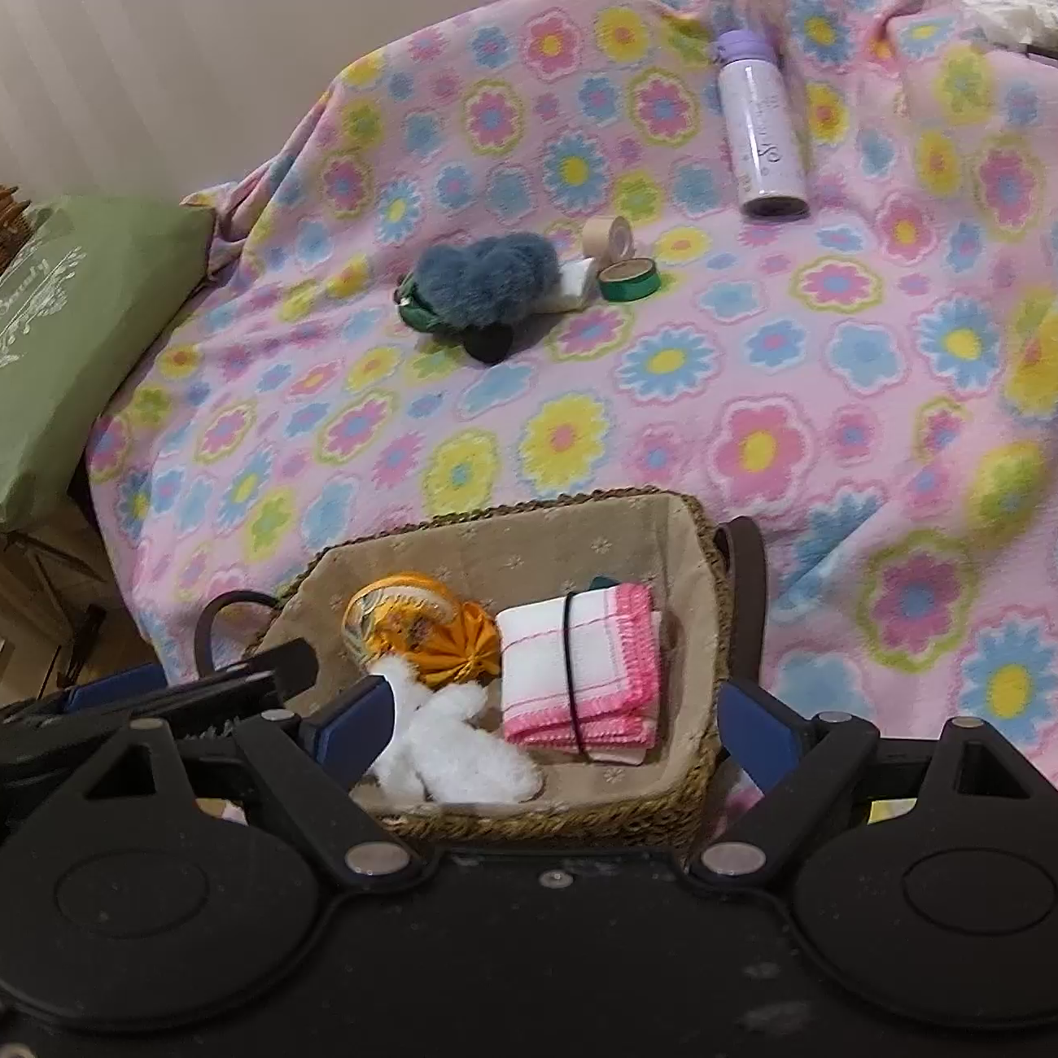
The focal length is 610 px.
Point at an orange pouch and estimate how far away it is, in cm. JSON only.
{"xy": [422, 627], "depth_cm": 32.2}
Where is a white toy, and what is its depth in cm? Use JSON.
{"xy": [455, 749], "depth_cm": 28.0}
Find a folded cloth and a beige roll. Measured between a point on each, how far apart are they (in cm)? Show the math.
Folded cloth: pixel (585, 668), depth ≈ 26.7 cm
Beige roll: pixel (609, 238), depth ≈ 45.2 cm
Difference in the image plane ≈ 30.2 cm
Depth difference = 45.2 - 26.7 = 18.5 cm
Distance = √(difference in the image plane² + depth difference²) = √(30.2² + 18.5²) = 35.4 cm
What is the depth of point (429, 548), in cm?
34.9
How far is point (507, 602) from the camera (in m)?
0.351
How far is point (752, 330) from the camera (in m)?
0.363
